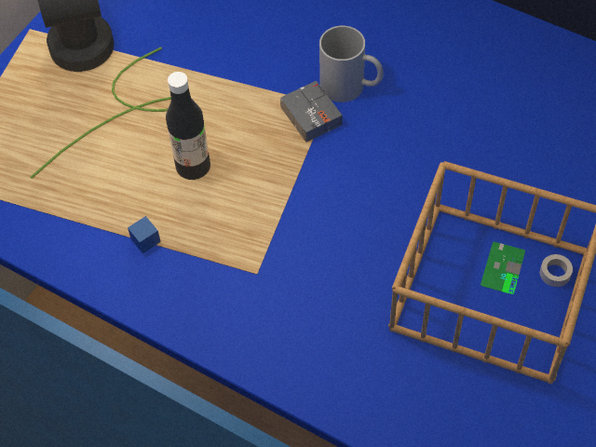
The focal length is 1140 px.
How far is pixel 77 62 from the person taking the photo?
2.03 m

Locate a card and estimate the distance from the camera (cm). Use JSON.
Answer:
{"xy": [503, 267], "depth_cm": 182.4}

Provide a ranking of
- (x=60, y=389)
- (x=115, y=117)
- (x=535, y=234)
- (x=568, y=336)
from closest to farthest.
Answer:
(x=568, y=336) < (x=60, y=389) < (x=535, y=234) < (x=115, y=117)

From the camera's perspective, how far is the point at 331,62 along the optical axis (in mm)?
1926

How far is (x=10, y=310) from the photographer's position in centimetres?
153.3

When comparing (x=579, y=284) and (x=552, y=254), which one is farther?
(x=552, y=254)

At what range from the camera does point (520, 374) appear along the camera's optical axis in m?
1.73

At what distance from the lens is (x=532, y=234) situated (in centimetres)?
184.0

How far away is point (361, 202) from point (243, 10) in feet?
1.57

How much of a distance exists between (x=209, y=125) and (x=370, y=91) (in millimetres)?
291

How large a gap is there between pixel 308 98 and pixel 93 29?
1.341 ft

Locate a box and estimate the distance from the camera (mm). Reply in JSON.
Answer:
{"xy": [311, 111], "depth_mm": 1962}

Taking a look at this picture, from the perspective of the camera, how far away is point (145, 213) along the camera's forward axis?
189.5cm

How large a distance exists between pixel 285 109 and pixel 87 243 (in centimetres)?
41.5

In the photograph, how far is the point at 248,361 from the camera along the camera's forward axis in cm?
174.8

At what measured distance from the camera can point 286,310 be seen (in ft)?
5.88

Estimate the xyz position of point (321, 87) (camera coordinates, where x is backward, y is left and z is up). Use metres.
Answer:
(-2.012, -0.042, 0.241)

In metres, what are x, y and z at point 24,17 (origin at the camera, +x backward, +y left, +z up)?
(-2.337, 0.562, 0.424)
